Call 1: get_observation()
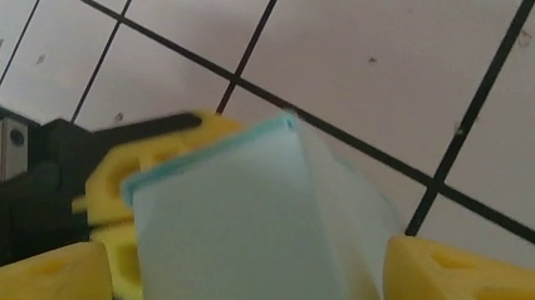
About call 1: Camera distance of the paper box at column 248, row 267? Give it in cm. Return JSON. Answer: {"estimate_cm": 8.5}
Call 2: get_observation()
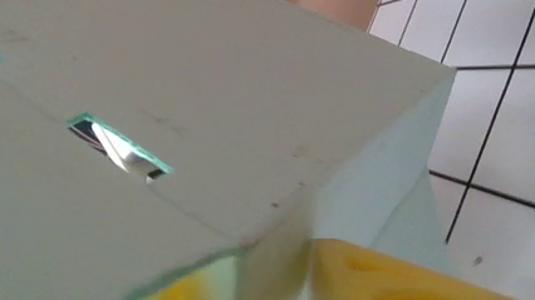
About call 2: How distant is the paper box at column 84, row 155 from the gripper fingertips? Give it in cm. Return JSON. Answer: {"estimate_cm": 4.0}
